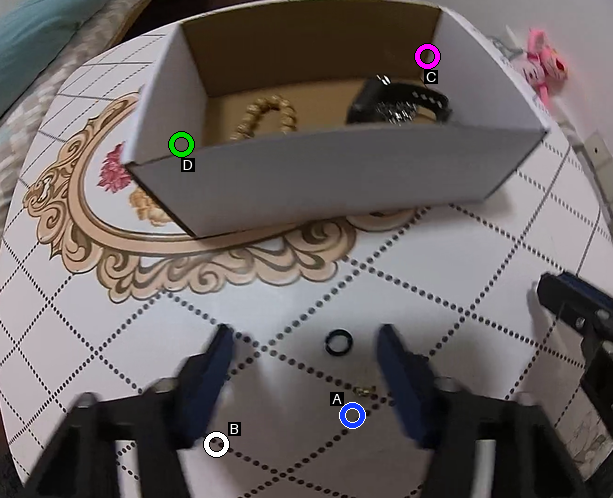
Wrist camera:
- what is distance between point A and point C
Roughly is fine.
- around 24 cm
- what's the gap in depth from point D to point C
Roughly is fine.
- around 4 cm
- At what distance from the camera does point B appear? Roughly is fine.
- around 11 cm
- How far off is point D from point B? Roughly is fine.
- around 15 cm
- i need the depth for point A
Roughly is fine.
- around 12 cm
